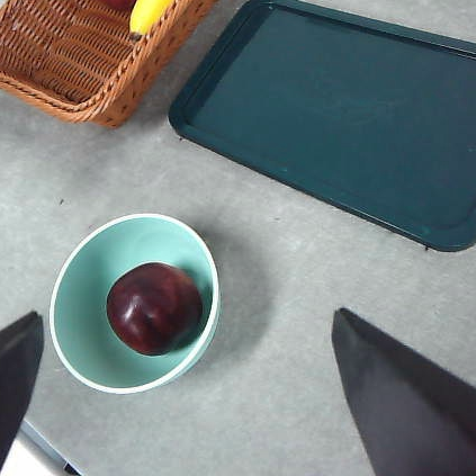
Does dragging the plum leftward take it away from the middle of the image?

Yes.

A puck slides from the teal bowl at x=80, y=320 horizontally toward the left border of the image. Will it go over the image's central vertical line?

No.

